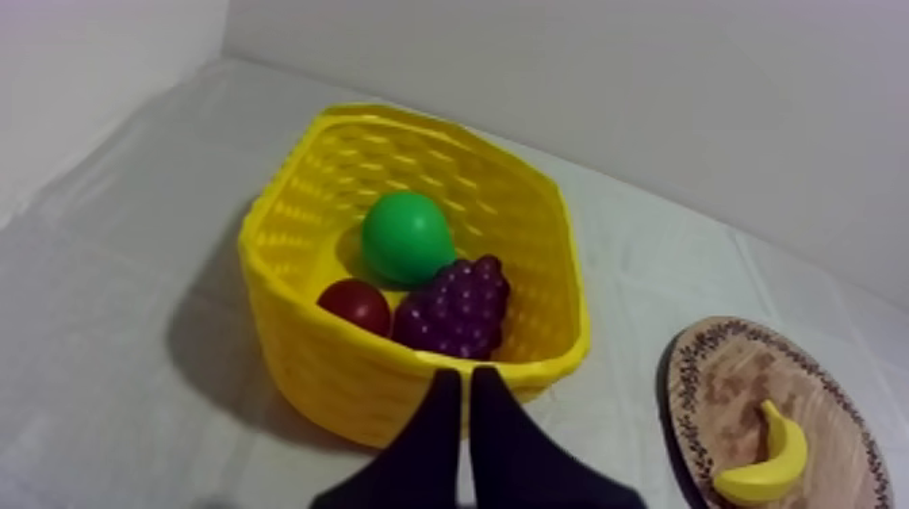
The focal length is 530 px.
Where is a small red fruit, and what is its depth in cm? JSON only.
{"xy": [355, 305], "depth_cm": 30.6}
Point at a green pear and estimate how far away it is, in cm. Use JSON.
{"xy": [406, 238], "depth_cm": 35.9}
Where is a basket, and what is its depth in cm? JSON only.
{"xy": [338, 366], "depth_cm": 23.2}
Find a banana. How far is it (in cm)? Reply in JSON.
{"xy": [783, 467], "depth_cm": 30.6}
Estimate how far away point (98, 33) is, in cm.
38.3
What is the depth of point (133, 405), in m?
0.263
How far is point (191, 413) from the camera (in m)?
0.273
